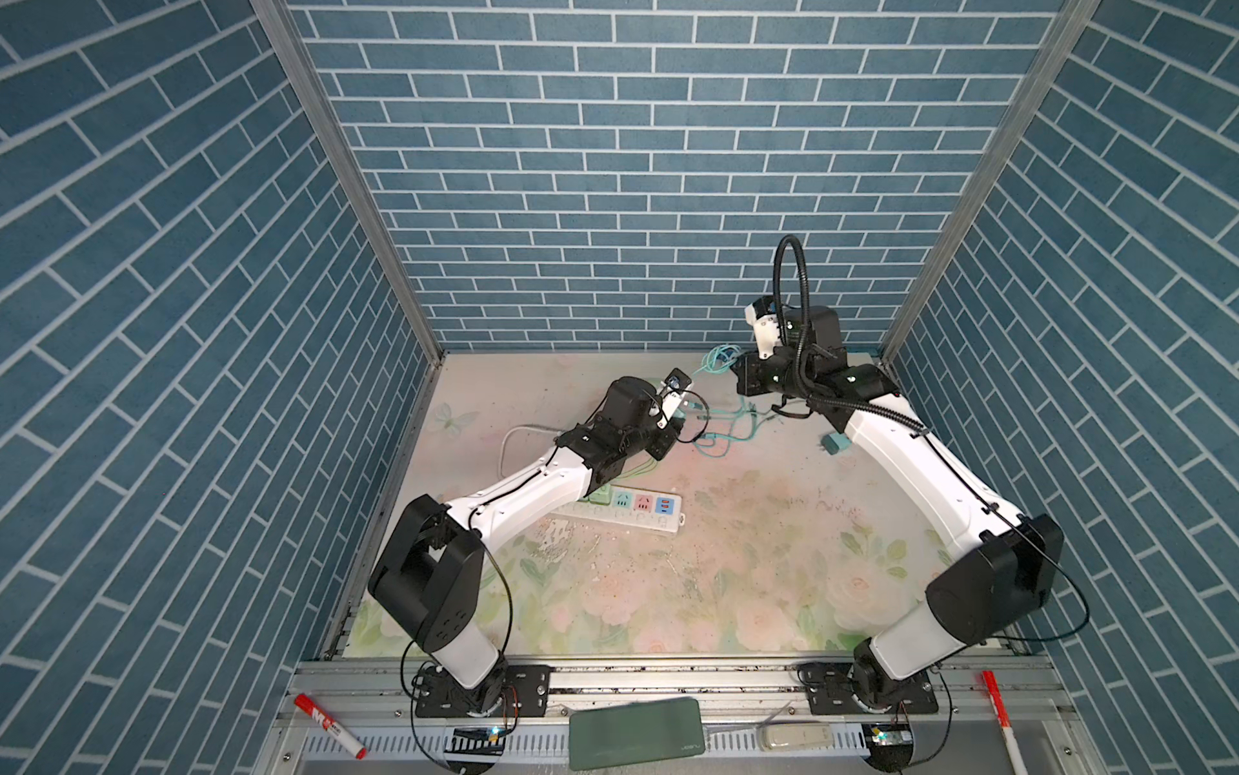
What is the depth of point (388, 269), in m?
1.05
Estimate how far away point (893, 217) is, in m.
0.99
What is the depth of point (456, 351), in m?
1.29
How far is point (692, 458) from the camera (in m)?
1.03
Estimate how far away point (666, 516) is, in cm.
91.8
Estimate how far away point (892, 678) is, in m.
0.63
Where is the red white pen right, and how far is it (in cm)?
(1003, 715), 72.3 cm
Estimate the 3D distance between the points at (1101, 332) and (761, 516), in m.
0.60
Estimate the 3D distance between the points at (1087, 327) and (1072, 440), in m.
0.17
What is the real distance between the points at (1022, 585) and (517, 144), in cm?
97.8
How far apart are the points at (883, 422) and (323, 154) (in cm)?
101.7
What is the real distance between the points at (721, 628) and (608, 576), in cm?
21.7
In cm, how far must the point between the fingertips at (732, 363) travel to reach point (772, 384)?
13.2
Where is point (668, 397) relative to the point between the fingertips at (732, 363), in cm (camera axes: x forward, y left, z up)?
-8.3, 11.5, -5.7
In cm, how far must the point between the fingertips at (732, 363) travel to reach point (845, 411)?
28.2
